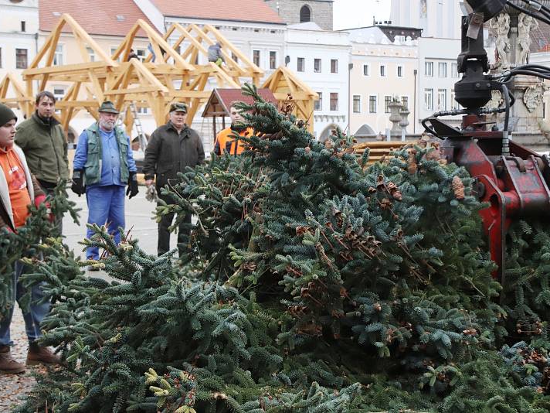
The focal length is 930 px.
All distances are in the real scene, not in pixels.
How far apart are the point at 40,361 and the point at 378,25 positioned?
247 feet

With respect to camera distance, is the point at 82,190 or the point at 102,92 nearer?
the point at 82,190

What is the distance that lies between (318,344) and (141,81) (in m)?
20.1

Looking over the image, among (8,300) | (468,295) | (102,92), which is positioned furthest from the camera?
(102,92)

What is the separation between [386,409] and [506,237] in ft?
3.66

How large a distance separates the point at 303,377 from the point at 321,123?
2536 inches

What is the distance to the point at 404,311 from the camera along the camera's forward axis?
11.1 ft

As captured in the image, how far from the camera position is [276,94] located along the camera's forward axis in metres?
21.8

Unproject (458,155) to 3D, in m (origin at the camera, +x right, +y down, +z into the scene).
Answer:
(0.82, -0.23, 4.19)

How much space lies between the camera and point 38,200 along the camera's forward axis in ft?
20.2

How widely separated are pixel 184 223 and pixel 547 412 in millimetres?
2275

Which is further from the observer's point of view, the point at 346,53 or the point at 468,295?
the point at 346,53

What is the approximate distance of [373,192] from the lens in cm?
350

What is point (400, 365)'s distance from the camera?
3.46 meters

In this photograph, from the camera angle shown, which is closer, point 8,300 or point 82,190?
point 8,300

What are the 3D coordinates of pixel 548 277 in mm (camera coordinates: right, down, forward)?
(1152, 298, 3934)

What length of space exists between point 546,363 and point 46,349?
3.81 meters

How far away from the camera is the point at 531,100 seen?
25556 mm

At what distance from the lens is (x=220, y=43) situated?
27314 mm

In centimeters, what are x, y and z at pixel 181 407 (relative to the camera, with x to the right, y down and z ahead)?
(-29, 63, 290)

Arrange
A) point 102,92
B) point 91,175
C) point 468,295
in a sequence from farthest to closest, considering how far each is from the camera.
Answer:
point 102,92, point 91,175, point 468,295

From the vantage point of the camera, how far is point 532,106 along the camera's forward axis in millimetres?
25587

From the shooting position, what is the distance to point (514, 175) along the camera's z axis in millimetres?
3999
